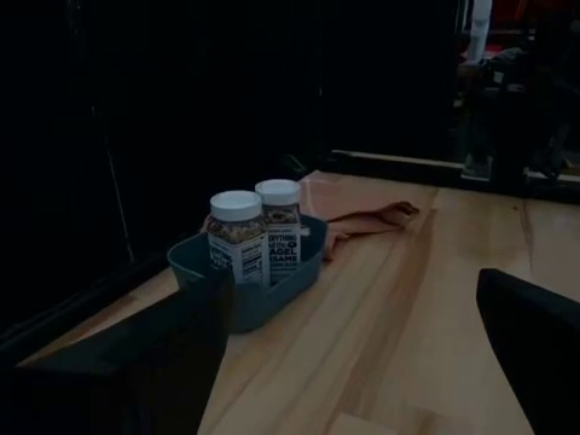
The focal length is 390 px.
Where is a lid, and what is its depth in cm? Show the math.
Location: (235, 204)
Opposite edges: (210, 206), (261, 206)
Size in pixels = 261 - 210 = 51 px
Actual size ≈ 4.3 cm
Depth = focal length * actual size / size in pixels = 390 * 4.3 / 51 = 32.9 cm
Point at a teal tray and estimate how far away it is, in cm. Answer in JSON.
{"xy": [259, 303], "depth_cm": 34.4}
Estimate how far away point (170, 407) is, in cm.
7.0
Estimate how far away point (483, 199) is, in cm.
66.8
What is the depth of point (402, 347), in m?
0.336
